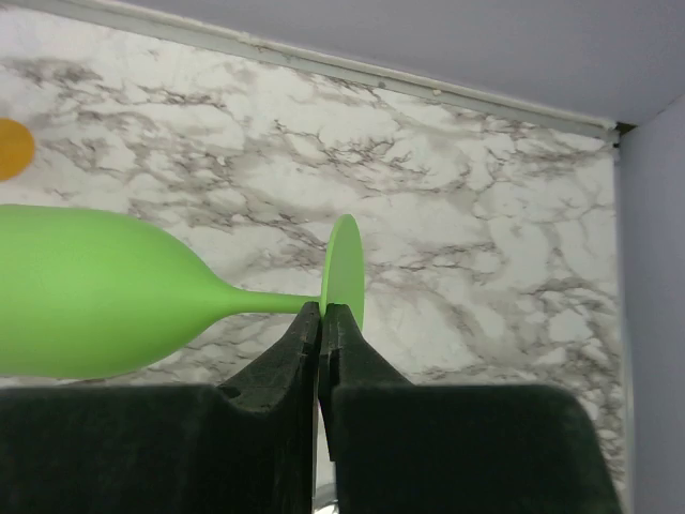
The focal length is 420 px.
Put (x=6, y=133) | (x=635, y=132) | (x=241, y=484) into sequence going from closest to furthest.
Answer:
1. (x=241, y=484)
2. (x=6, y=133)
3. (x=635, y=132)

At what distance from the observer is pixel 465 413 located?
33 mm

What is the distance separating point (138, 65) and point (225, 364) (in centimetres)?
34.7

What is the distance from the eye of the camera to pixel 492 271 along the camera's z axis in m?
0.54

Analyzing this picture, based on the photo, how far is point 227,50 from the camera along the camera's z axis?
0.51m

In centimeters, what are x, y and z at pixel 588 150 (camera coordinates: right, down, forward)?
(37.4, -16.6, 64.0)

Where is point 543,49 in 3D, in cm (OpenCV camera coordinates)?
(24.1, -25.4, 50.6)

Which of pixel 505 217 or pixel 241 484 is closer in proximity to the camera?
pixel 241 484

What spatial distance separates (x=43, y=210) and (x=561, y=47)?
0.55 m

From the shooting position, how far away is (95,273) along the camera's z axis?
16.2 cm

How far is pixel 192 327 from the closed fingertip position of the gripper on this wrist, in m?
0.06

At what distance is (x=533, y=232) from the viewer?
57.4cm

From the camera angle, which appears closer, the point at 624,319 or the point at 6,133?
the point at 6,133

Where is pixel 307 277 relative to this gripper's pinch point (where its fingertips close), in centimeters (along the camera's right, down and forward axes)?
(-3.4, 0.3, 32.0)

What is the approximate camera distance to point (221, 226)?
0.46 metres

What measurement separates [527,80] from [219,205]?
1.410ft

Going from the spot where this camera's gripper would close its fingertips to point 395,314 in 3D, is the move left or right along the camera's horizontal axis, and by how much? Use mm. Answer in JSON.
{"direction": "right", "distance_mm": 66}

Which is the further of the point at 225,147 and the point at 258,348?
the point at 225,147

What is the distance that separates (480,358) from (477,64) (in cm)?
37.3

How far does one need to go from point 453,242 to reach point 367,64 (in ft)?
0.86

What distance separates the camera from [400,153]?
1.782 feet

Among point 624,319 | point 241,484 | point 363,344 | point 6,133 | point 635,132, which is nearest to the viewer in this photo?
point 241,484

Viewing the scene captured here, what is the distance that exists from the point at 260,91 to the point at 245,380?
1.607ft

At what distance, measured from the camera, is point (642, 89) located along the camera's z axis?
541mm

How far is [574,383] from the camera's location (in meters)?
0.54

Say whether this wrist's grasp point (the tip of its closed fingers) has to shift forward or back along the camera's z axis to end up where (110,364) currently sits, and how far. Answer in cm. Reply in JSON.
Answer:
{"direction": "forward", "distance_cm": 2.3}

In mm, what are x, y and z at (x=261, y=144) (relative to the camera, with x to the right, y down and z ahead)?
(-97, -134, 492)
